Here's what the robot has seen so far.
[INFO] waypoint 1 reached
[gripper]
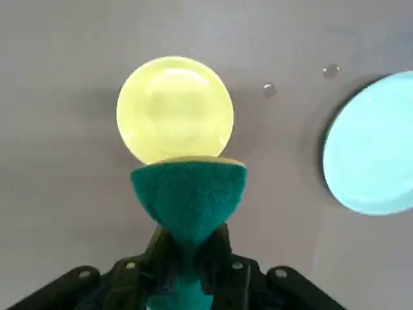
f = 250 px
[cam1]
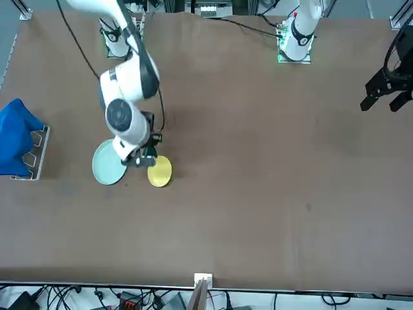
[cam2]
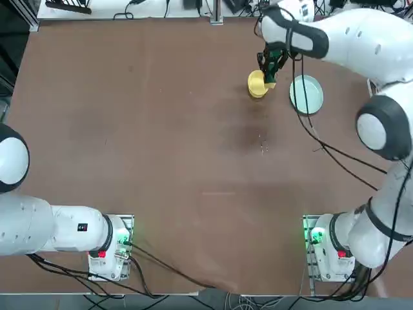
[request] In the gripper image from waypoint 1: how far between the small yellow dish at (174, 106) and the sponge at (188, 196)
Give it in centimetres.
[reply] 18.8 centimeters
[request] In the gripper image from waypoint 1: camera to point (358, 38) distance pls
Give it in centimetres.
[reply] 27.9 centimeters
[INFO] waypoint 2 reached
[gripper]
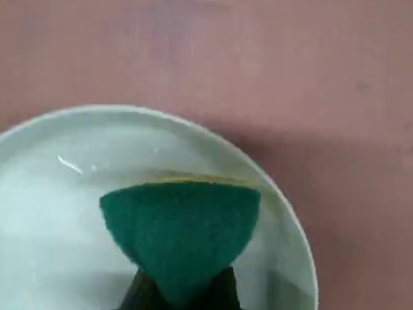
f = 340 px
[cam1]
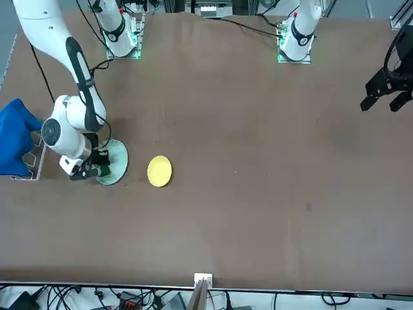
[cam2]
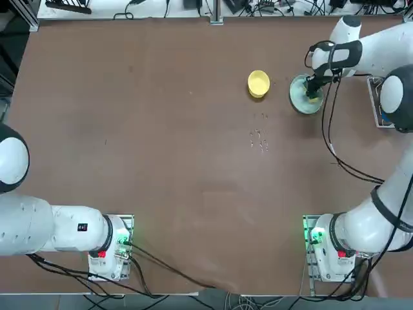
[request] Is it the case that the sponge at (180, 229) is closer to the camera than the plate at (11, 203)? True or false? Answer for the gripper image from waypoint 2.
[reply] true
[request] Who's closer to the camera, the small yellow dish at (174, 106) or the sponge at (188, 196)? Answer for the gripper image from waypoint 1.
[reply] the sponge
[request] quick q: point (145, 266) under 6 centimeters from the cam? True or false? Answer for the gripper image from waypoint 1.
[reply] false
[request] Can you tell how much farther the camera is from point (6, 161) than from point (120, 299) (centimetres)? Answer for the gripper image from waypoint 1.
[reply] 23.0 centimeters
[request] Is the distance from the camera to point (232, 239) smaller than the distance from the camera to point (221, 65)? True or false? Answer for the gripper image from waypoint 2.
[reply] true
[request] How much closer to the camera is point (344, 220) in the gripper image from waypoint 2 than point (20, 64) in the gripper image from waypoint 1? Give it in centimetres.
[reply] 11.0 centimeters
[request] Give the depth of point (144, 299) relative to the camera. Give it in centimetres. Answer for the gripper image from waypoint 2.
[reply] 11.3 centimeters
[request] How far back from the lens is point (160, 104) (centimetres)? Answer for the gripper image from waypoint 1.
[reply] 28.8 centimeters
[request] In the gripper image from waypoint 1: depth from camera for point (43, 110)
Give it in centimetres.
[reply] 29.2 centimeters
